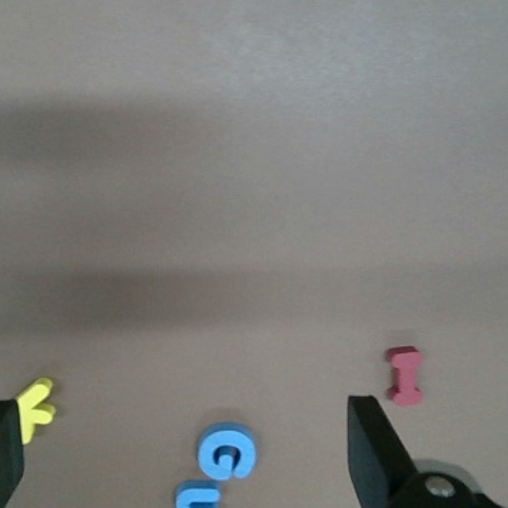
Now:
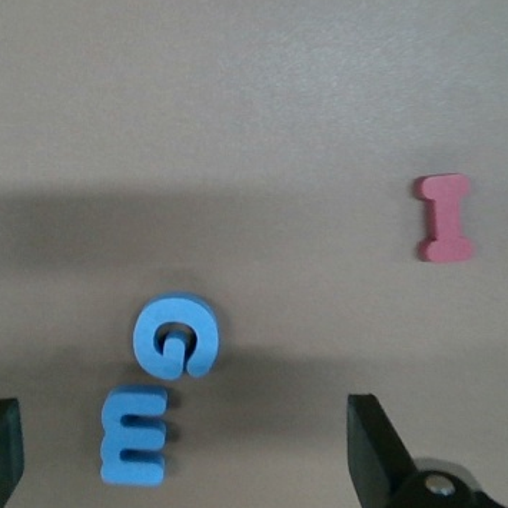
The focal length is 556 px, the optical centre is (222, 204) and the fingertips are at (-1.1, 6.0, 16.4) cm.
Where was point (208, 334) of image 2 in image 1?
[248, 452]
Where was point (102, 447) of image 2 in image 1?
out of view
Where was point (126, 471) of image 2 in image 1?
out of view
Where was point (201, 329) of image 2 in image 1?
[244, 450]
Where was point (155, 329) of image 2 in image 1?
[213, 450]
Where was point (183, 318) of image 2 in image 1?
[232, 443]
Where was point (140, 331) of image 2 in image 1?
[204, 451]
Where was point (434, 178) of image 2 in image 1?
[399, 349]
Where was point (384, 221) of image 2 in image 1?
[363, 375]
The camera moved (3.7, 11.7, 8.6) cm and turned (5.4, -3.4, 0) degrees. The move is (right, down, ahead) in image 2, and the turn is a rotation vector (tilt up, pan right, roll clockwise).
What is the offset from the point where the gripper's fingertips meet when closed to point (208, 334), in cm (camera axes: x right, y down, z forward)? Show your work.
Match in image 1: (248, 452)
Lens distortion: small
Corrected for the turn = (248, 452) rotated by (-5.4, 3.4, 0) degrees = (283, 519)
Parallax in y = 519 - 334 = 185 px
Pixels from centre = 519 - 204 = 315 px
Depth = (focal length × move down - pixels from centre × move ahead) / parallax = (556 × 11.7 - 315 × 8.6) / 185 = (6505.2 - 2709) / 185 = 3796.2 / 185 = 20.5 cm
Right of the camera = (x - centre x) × depth / focal length = (208 - 222) × 20.5 / 556 = -0.5 cm
Down from the camera = (y - centre y) × depth / focal length = (334 - 204) × 20.5 / 556 = 4.8 cm
From the fingertips = (right, down, depth) - fingertips = (-0.5, 4.8, 20.5) - (-1.1, 6.0, 16.4) = (0.6, -1.2, 4.1) cm
Is that point where the fingertips would close? no
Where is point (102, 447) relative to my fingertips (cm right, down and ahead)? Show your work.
Match in image 1: out of view, so can't triangulate
Depth by eye ≈ 20.6 cm
Right of the camera = (x - centre x) × depth / focal length = (102 - 222) × 20.6 / 556 = -4.4 cm
Down from the camera = (y - centre y) × depth / focal length = (447 - 204) × 20.6 / 556 = 9.0 cm
From the fingertips = (right, down, depth) - fingertips = (-4.4, 9.0, 20.6) - (-1.1, 6.0, 16.4) = (-3.3, 3.0, 4.2) cm
Is that point where the fingertips would close? no
